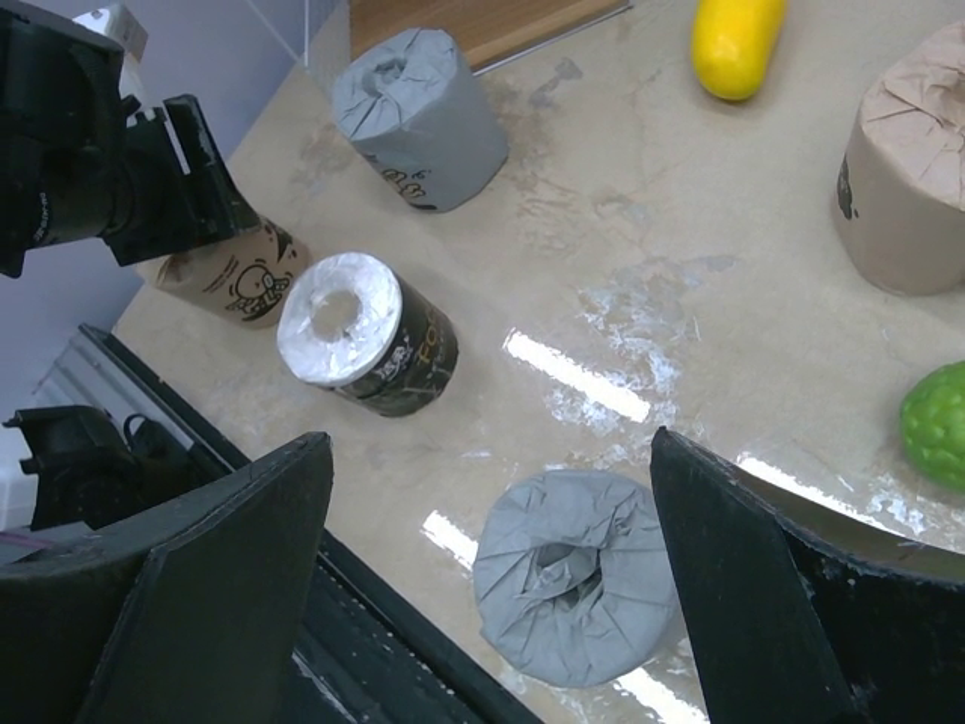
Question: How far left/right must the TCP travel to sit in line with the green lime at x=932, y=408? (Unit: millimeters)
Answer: right by 229 millimeters

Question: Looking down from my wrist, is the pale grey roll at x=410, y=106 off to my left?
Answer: yes

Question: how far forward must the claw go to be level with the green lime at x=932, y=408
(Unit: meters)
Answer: approx. 0.099 meters

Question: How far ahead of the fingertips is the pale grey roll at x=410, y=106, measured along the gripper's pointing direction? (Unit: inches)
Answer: approx. 13.6 inches

